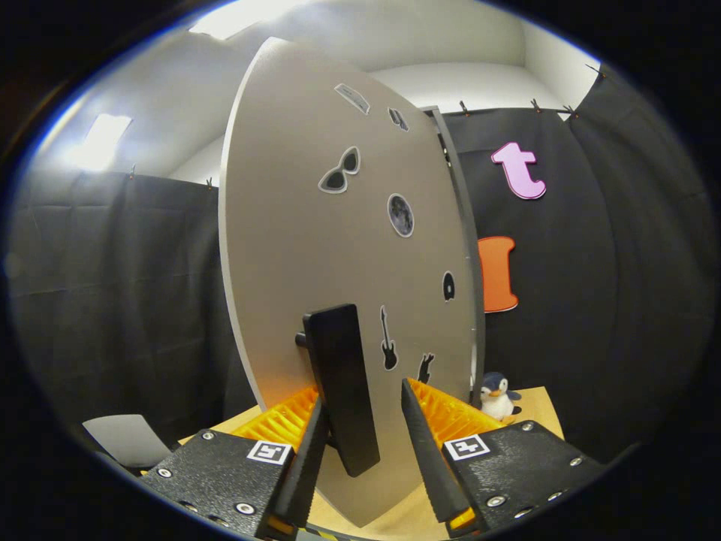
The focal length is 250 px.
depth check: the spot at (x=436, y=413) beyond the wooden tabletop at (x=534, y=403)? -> no
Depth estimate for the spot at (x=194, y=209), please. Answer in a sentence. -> The spot at (x=194, y=209) sits about 1105 millimeters away.
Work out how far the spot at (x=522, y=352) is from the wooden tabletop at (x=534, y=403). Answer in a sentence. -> My estimate is 315 millimeters.
